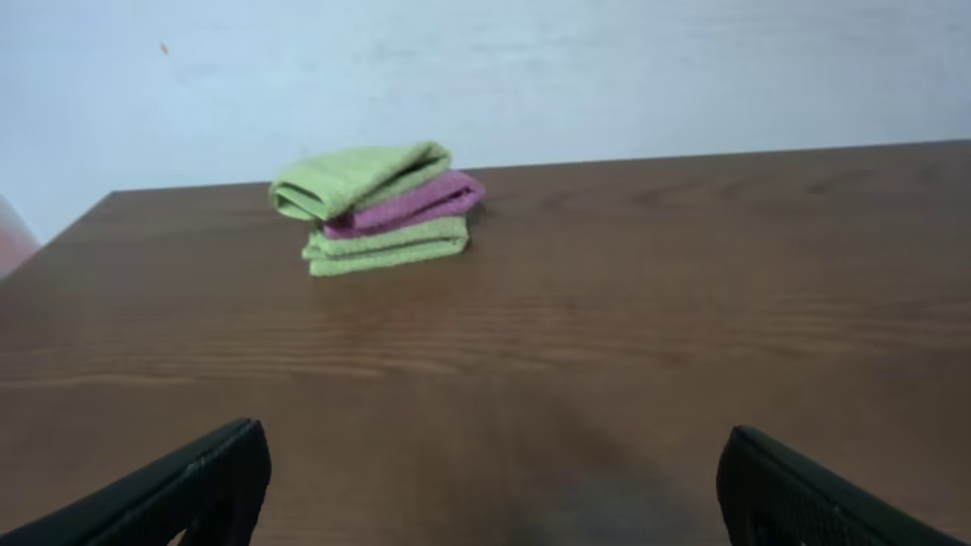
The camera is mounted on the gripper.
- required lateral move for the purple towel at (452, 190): Left.
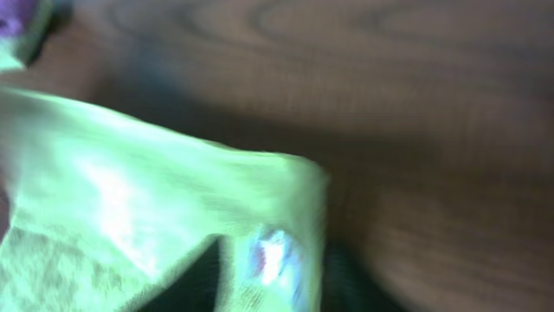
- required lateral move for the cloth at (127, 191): Left.
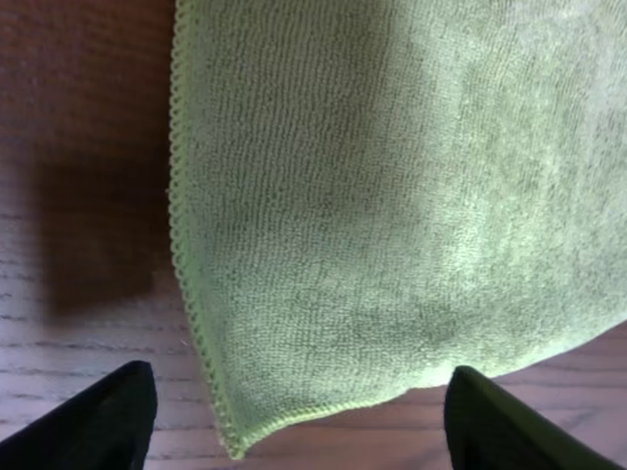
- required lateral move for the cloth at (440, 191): Right.
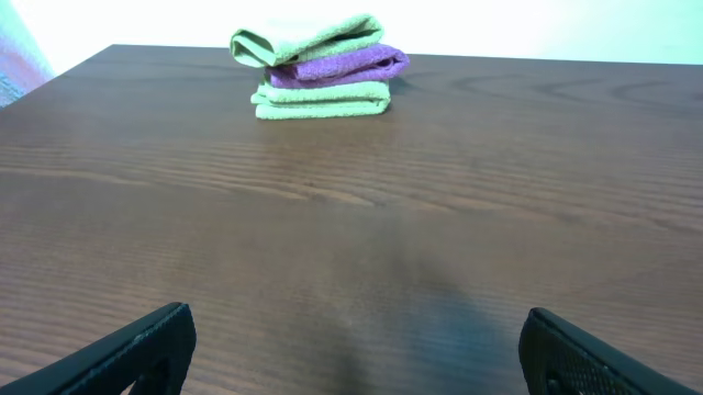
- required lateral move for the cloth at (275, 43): Left.
